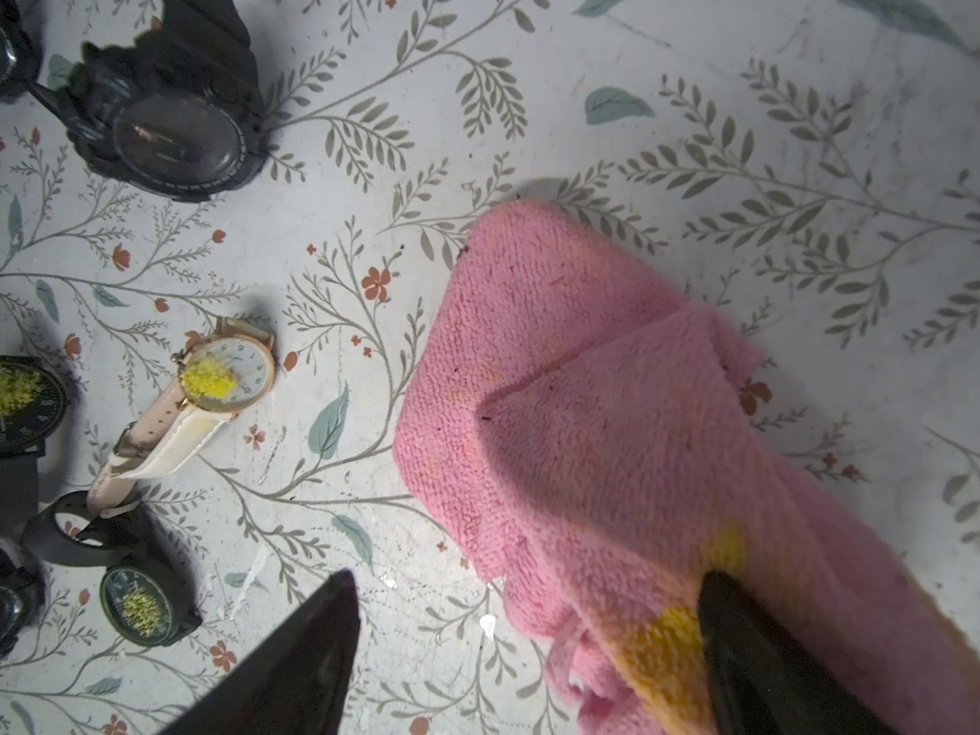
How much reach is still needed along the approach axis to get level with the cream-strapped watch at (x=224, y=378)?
Around 0.080 m
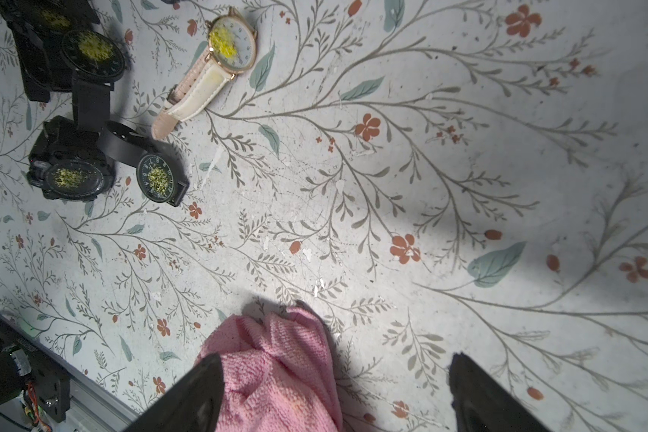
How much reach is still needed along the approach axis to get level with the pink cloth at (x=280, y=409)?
Around 0.034 m
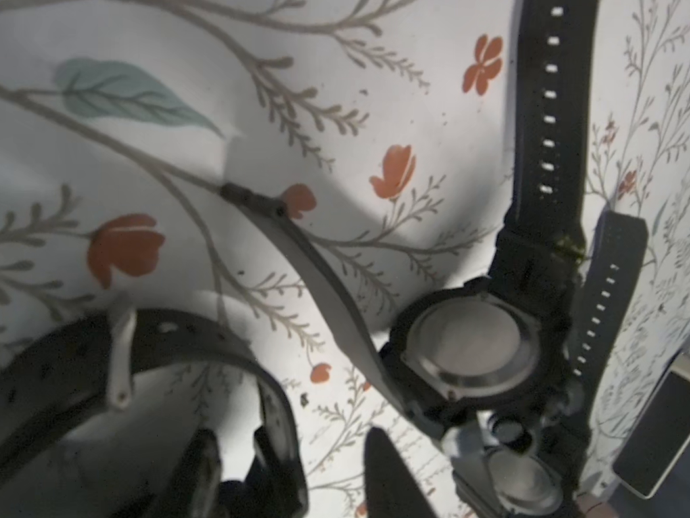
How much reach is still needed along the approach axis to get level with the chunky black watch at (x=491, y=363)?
Around 0.030 m
